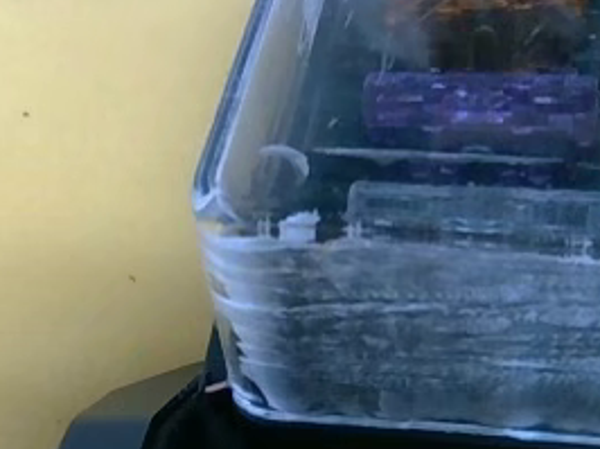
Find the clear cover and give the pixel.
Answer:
(483, 163)

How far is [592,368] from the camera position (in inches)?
2.50

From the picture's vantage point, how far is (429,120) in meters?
0.07

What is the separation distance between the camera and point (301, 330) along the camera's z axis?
6.6cm

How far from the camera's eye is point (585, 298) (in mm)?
61

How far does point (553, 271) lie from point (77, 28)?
11.3 centimetres

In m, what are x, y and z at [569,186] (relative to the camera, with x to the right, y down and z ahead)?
(0.020, -0.003, 0.064)

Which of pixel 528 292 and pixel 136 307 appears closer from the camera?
pixel 528 292

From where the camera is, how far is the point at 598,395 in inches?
2.54

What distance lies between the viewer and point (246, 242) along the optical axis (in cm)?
6.3

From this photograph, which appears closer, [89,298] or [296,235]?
[296,235]

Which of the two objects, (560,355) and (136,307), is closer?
(560,355)

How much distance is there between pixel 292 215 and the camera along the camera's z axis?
6.3cm

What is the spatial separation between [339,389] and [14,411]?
49mm

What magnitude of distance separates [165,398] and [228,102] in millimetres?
26

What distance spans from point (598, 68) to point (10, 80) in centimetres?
9.8

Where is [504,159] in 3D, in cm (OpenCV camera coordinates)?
(1.6, -0.5, 6.8)

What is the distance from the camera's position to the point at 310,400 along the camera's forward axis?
0.227 feet
